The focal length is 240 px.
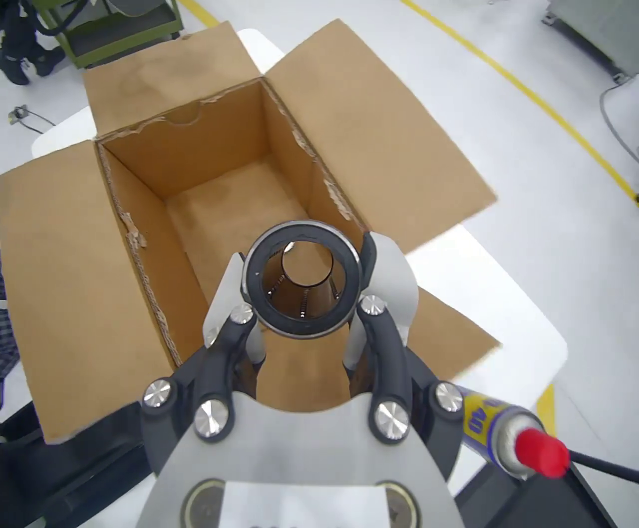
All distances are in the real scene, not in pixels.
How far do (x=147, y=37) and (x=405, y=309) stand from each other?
1835 millimetres

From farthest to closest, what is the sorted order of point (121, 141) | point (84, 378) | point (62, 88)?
point (62, 88)
point (121, 141)
point (84, 378)

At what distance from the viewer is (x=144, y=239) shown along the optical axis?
0.865 feet

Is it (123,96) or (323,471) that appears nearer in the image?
(323,471)

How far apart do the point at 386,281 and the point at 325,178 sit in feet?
0.690

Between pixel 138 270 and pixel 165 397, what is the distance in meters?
0.217

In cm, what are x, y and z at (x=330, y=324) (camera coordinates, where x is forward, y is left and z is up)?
(9.5, -0.8, -2.9)

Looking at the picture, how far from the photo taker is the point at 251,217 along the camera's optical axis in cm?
41.5

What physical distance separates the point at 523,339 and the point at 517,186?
1364 mm

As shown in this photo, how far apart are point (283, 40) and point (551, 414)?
98.84 inches

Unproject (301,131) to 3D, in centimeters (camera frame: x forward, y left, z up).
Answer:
(28.6, 1.0, 14.8)

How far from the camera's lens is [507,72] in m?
1.648

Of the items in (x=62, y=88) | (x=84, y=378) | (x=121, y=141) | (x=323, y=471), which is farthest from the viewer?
(x=62, y=88)

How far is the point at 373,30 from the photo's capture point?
5.463ft

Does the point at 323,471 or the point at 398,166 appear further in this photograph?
the point at 398,166

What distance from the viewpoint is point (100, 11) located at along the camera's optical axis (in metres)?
1.116

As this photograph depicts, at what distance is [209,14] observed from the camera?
1.524 metres

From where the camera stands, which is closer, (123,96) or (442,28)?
(123,96)

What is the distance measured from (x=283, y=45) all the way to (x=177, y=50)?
1590 mm

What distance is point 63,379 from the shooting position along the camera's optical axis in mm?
194

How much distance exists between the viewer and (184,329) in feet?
0.848

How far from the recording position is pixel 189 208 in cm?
41.3

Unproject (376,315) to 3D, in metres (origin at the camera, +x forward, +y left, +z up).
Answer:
(0.084, -0.024, -0.022)
